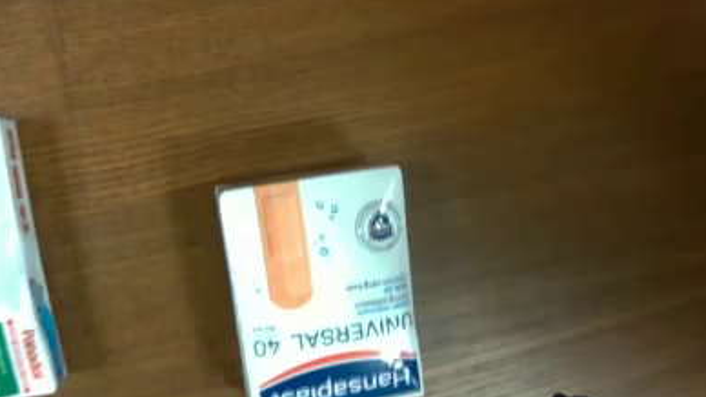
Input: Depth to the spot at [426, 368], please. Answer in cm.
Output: 31.3cm
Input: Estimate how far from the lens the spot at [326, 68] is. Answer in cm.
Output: 28.9cm
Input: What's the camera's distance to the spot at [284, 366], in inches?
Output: 9.8in
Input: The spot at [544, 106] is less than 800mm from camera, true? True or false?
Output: true
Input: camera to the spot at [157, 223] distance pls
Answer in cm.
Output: 26.9cm
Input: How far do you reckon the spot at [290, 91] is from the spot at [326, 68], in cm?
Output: 2.2cm
